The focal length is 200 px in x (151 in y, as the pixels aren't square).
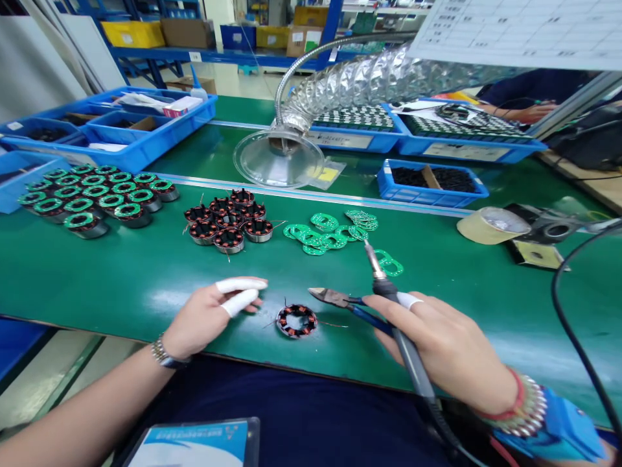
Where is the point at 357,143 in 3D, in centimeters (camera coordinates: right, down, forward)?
(13.2, -35.5, 64.9)

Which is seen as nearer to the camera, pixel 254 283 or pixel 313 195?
pixel 254 283

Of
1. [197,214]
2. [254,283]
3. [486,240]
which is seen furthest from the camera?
[486,240]

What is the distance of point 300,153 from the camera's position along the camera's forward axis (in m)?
0.456

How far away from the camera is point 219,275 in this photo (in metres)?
0.309

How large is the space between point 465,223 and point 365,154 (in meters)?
0.393

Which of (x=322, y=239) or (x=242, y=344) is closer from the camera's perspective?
(x=242, y=344)

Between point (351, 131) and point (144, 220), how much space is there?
625mm

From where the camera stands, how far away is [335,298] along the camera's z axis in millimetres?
230

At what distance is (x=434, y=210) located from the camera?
0.521 metres

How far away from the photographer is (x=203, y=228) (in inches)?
13.08

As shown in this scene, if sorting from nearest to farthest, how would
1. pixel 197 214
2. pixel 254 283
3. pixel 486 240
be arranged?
pixel 254 283, pixel 197 214, pixel 486 240

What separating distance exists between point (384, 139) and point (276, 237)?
52.8cm

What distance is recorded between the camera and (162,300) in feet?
0.837

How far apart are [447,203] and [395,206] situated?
0.134 metres

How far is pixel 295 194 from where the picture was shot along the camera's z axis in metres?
0.484

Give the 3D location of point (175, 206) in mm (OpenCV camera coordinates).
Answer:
(-298, -80, 397)

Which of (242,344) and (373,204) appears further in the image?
(373,204)

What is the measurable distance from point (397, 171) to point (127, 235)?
63.7cm

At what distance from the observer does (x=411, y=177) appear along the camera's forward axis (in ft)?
1.804

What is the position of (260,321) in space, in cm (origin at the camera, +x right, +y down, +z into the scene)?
(-7.2, 16.5, 27.8)

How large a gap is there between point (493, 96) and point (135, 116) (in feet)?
4.979

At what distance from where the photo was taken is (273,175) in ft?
1.451
